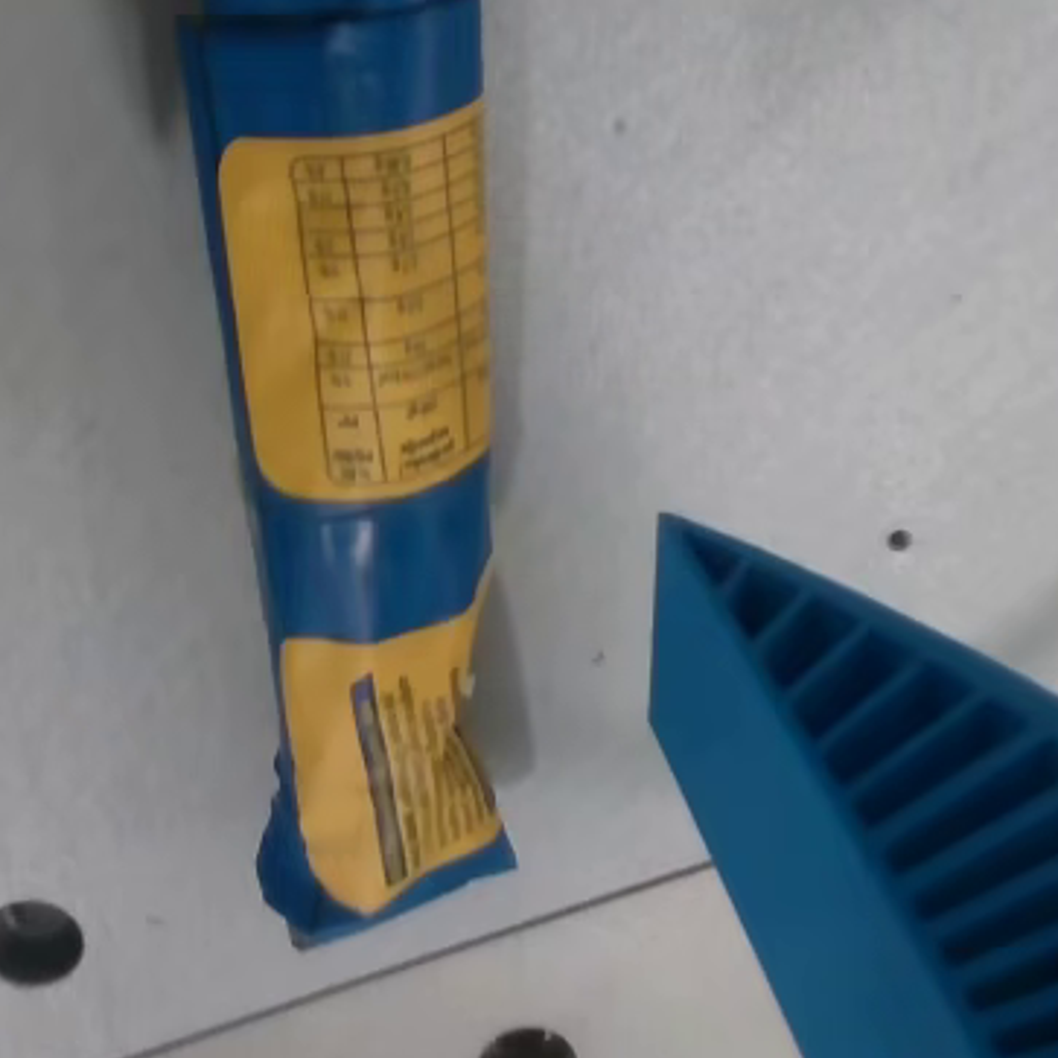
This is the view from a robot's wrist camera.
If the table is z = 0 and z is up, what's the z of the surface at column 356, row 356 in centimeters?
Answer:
3.4 centimeters
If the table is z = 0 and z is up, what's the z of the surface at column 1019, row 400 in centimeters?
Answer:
0.0 centimeters
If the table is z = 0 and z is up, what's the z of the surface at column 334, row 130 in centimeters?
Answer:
3.3 centimeters
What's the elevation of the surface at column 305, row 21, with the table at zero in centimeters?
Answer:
3.1 centimeters
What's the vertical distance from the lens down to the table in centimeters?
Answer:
24.4 centimeters
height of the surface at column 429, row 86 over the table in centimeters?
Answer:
3.3 centimeters
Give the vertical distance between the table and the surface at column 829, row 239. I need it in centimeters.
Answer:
0.0 centimeters
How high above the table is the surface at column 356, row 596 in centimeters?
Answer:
3.3 centimeters
